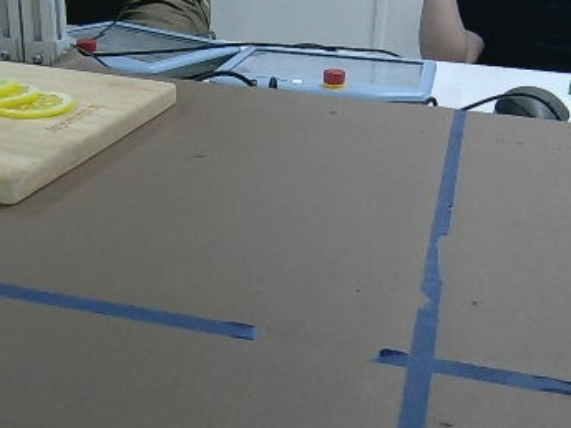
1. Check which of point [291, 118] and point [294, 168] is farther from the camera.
Point [291, 118].
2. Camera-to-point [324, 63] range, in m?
1.136 m.
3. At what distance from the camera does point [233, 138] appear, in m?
0.574 m.
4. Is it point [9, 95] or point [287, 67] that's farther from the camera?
Point [287, 67].
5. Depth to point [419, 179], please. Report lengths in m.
0.515 m.
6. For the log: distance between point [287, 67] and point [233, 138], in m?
0.552 m.
